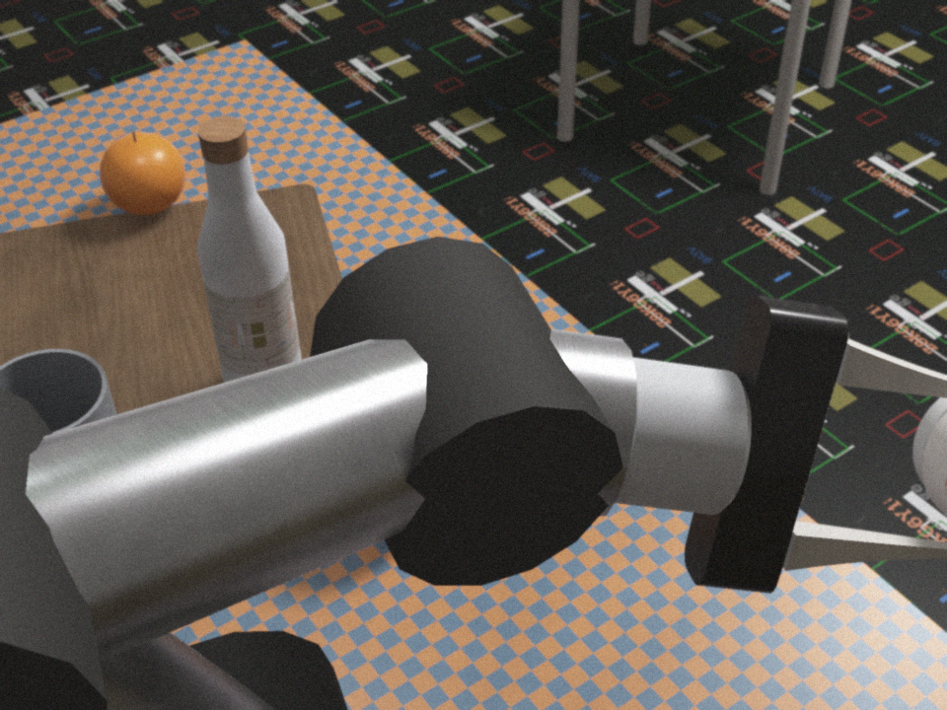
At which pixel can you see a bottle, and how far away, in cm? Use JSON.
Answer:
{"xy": [243, 260], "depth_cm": 86.8}

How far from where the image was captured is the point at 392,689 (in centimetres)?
79.2

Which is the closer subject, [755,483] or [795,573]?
[755,483]

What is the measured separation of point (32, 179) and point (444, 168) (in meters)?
1.171

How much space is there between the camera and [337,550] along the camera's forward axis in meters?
0.505

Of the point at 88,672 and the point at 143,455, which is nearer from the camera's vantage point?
the point at 88,672

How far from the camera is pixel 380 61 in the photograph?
2559mm

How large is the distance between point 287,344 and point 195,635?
221 millimetres

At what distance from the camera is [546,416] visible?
0.518m

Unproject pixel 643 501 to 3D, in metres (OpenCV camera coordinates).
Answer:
(0.077, 0.066, 0.583)

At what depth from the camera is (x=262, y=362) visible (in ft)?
3.049

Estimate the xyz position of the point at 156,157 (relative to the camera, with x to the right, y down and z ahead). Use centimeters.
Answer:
(-27.1, -16.9, 110.5)

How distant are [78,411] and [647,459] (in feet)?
1.625

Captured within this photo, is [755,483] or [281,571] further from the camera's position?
[755,483]

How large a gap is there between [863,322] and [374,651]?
1361 mm

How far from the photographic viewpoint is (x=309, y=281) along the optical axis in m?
1.076

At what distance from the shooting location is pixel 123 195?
110.7cm

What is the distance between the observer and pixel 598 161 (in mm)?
2301
